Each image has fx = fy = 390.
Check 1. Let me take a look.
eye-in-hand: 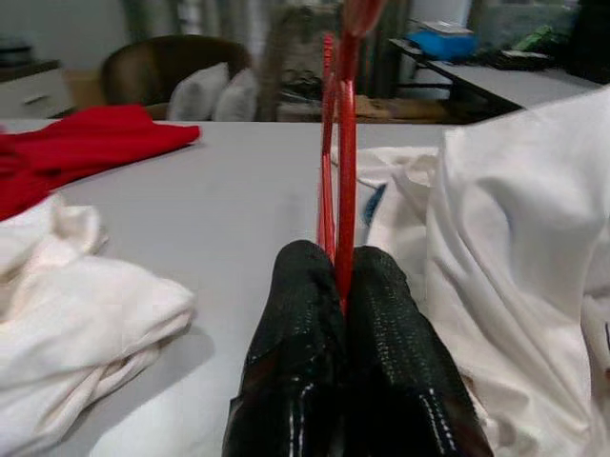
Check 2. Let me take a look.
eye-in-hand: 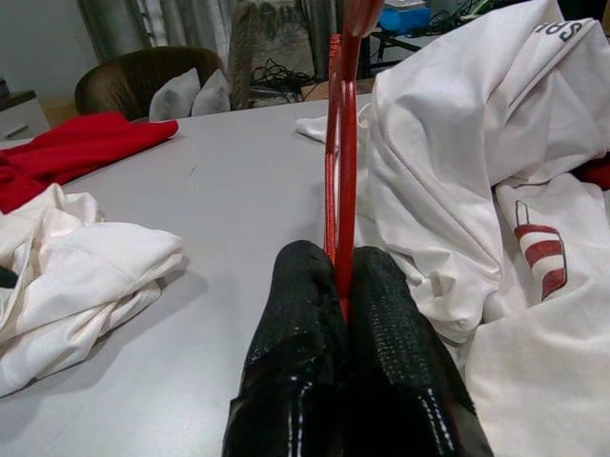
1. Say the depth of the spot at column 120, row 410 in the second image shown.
In camera coordinates, the spot at column 120, row 410 in the second image shown has a depth of 20.4 cm.
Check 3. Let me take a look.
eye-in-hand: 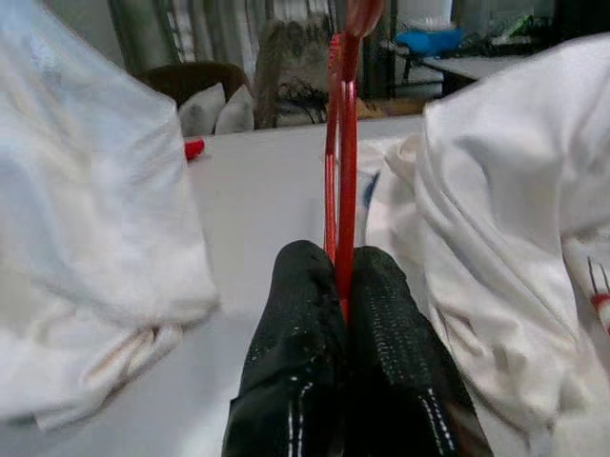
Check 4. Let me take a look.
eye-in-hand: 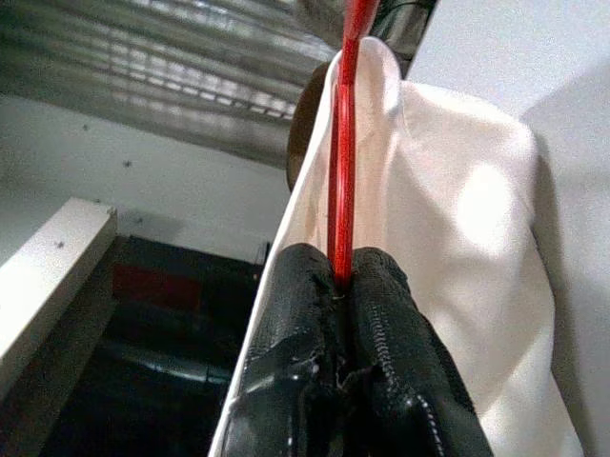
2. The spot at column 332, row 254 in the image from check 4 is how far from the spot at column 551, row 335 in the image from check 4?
The distance from the spot at column 551, row 335 in the image from check 4 to the spot at column 332, row 254 in the image from check 4 is 16.4 cm.
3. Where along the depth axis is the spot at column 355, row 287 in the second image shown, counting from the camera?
Judging by eye, the spot at column 355, row 287 in the second image shown is 7.8 cm from the camera.
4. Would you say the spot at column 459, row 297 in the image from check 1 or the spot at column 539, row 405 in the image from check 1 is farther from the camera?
Of the spot at column 459, row 297 in the image from check 1 and the spot at column 539, row 405 in the image from check 1, the one with the larger depth is the spot at column 459, row 297 in the image from check 1.
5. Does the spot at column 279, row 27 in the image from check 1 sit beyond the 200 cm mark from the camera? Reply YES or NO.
NO
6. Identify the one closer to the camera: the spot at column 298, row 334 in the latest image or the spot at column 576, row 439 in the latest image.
The spot at column 298, row 334 in the latest image and the spot at column 576, row 439 in the latest image differ in depth, and the closer of them is the spot at column 298, row 334 in the latest image.
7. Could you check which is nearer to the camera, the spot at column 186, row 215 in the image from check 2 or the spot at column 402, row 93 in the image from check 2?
Between the spot at column 402, row 93 in the image from check 2 and the spot at column 186, row 215 in the image from check 2, the nearer to the camera turns out to be the spot at column 402, row 93 in the image from check 2.
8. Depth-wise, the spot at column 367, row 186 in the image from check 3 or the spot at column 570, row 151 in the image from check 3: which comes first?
Comparing how far the spot at column 367, row 186 in the image from check 3 and the spot at column 570, row 151 in the image from check 3 are from the camera, the nearer is the spot at column 570, row 151 in the image from check 3.
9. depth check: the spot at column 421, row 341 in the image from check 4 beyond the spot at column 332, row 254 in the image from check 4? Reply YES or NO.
NO
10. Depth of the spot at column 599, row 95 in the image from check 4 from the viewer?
The spot at column 599, row 95 in the image from check 4 sits 20.3 cm from the camera.
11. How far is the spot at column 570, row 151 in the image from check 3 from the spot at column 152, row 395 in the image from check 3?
The distance from the spot at column 570, row 151 in the image from check 3 to the spot at column 152, row 395 in the image from check 3 is 25.8 cm.
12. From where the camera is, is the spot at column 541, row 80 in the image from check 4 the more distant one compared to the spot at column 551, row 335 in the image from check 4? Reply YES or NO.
YES
